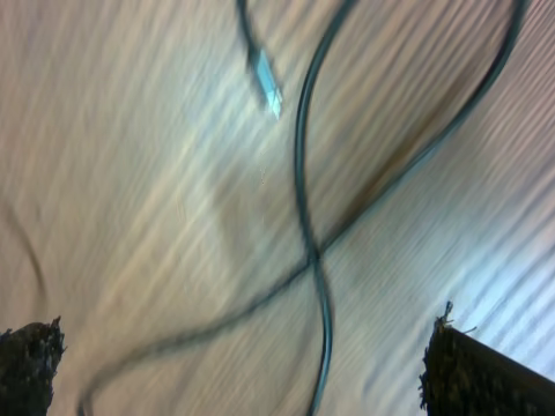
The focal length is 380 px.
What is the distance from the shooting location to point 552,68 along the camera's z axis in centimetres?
18.5

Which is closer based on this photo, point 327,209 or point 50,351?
point 50,351

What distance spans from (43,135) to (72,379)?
0.541 ft

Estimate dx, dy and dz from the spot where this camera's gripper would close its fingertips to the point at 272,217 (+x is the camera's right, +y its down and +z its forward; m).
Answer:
(0.005, -0.029, 0.116)

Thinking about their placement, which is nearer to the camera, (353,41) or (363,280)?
(353,41)

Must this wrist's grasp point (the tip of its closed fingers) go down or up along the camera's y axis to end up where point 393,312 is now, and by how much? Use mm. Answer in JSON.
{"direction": "down", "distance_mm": 24}

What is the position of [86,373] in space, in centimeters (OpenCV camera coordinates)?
(-13.0, 11.3, 24.3)

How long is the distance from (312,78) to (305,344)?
151 mm

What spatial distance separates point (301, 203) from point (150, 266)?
9.9 centimetres

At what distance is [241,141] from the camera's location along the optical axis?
0.204 meters

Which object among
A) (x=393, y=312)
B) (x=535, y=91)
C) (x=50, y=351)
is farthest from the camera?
(x=393, y=312)

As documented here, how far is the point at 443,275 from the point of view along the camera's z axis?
0.209 m

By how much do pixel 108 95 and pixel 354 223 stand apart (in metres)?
0.155

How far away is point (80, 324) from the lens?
23.6 centimetres

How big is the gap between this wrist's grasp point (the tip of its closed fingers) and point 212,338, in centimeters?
14.6

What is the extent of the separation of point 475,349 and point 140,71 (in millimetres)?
198

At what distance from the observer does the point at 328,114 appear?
197 mm

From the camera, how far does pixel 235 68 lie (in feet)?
0.645

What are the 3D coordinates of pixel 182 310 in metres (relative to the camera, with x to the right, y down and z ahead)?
(-0.059, 0.063, 0.227)

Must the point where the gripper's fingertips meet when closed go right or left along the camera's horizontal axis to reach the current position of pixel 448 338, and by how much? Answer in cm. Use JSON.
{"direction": "right", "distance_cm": 4.8}

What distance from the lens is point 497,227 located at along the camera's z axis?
0.201 metres

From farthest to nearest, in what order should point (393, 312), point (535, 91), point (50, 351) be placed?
point (393, 312)
point (535, 91)
point (50, 351)

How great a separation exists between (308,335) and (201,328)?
6.5 centimetres

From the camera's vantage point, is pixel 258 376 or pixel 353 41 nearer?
pixel 353 41

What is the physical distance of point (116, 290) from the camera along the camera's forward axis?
229mm

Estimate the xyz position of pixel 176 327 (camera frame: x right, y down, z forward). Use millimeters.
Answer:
(-63, 75, 230)

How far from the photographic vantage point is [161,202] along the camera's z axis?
215 millimetres
